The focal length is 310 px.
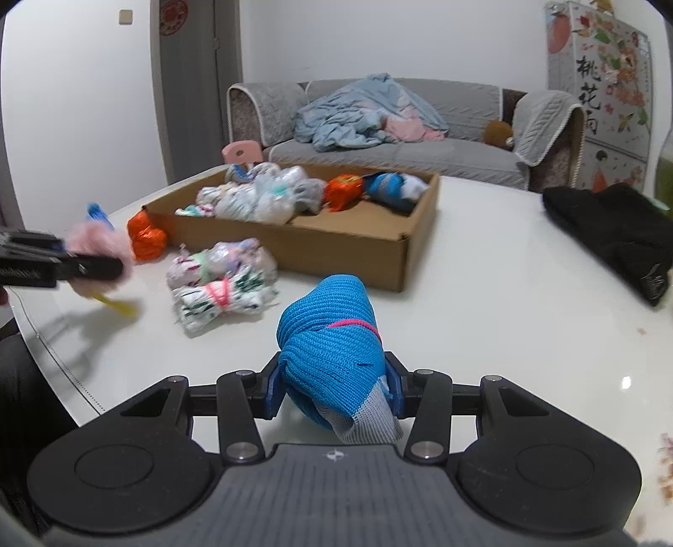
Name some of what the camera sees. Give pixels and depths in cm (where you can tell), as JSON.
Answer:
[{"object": "black cloth", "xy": [618, 236]}, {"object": "grey sofa", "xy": [421, 147], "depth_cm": 125.5}]

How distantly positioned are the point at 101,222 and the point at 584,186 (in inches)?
65.44

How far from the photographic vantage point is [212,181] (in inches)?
16.57

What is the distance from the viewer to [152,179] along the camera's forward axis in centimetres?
135.7

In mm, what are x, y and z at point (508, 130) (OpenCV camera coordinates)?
(875, -787, 1248)

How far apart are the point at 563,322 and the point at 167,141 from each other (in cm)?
180.0

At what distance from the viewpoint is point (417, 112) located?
1445 millimetres

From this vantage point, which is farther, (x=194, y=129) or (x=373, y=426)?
(x=194, y=129)

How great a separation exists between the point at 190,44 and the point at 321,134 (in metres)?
1.49

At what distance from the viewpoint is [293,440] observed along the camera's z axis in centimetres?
14.5

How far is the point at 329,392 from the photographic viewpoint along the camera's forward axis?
0.10 metres

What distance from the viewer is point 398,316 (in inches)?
8.82

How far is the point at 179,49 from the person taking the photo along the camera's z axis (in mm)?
1602

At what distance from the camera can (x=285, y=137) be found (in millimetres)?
1502

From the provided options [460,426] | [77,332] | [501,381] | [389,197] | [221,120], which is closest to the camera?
[501,381]

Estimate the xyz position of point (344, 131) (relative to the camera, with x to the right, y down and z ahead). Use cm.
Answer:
(4.6, -68.6, 126.1)

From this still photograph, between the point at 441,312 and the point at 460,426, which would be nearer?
the point at 460,426

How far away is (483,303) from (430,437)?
0.20 m
